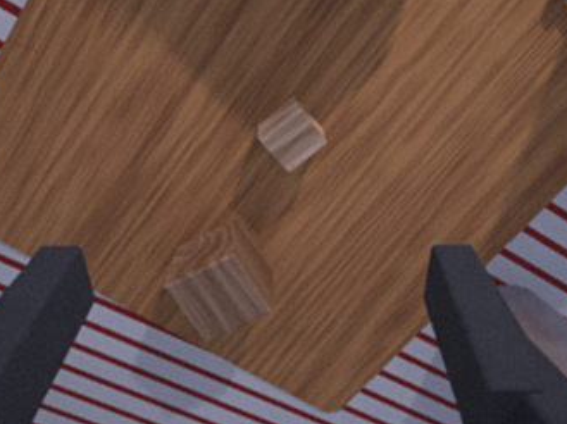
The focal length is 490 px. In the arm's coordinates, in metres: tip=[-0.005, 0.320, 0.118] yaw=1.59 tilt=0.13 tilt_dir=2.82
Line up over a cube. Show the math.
Cube: at (292, 133)
Going straight down, the gripper lands at: (267, 136)
Error right in the picture ≈ 0.011 m
Error up in the picture ≈ 0.008 m
Picture right, in the arm's axes = (cos(yaw), sin(yaw)) = (cos(1.59), sin(1.59)) = (-0.019, 1.000)
Picture up, in the arm's axes = (-sin(yaw), cos(yaw)) = (-1.000, -0.019)
Move = error right × picture right + error up × picture up = 0.011 × (-0.019, 1.000) + 0.008 × (-1.000, -0.019) = (-0.008, 0.011) m
Goal = tip + move = (-0.005, 0.320) + (-0.008, 0.011) = (-0.013, 0.331) m
Distance to move = √((-0.008)² + 0.011²) = 0.014 m
Lined up before moving (within 0.02 m)? 0.014 < 0.02, so yes
